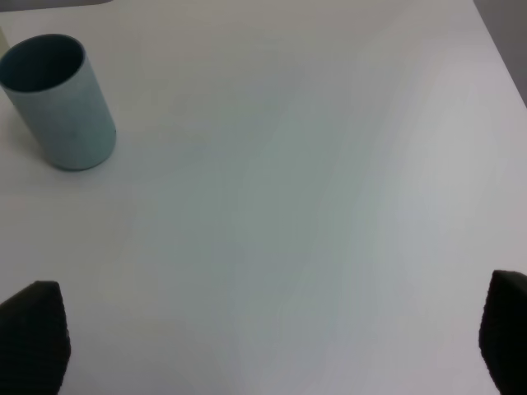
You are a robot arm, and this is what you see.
1. The gripper needs to line up with the teal cup; what side-to-side move does that take?
Just about 18.5 cm left.
2. How far to go forward till I'm level with the teal cup?
The teal cup is 33.6 cm ahead.
